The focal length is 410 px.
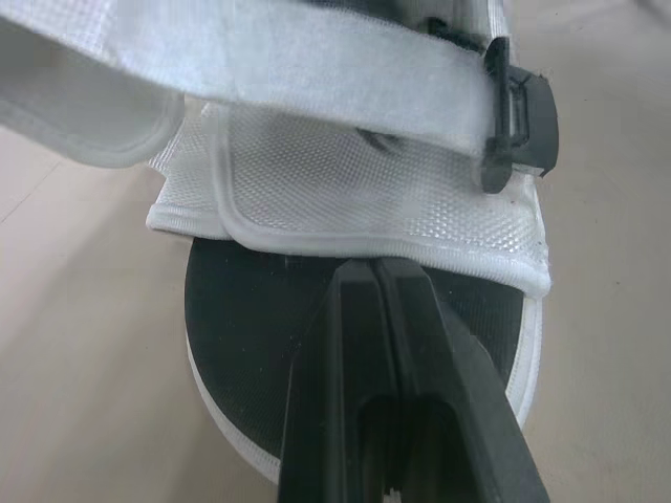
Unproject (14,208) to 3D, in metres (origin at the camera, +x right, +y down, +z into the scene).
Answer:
(-0.145, -0.019, 0.183)

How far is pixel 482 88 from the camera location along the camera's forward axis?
0.082m

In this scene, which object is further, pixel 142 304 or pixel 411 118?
pixel 142 304

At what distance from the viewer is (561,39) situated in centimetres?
18.9

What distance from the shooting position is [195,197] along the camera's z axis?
122 mm

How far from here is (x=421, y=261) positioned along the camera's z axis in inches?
3.58

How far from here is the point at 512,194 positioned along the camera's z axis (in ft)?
0.334

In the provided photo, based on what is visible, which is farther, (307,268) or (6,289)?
(6,289)

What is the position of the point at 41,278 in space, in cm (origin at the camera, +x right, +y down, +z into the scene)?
(-10.4, 1.0, 14.4)

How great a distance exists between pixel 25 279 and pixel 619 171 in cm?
20.0

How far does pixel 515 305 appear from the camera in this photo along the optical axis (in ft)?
0.309

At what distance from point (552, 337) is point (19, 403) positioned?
5.34 inches

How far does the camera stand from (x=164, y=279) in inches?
5.03

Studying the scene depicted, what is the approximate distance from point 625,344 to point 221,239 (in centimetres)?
10.1

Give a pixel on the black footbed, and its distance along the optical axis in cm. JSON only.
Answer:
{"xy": [263, 315], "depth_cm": 10.3}

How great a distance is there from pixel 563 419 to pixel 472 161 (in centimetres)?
5.8

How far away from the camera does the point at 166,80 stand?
0.206 feet

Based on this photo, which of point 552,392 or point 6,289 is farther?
point 6,289
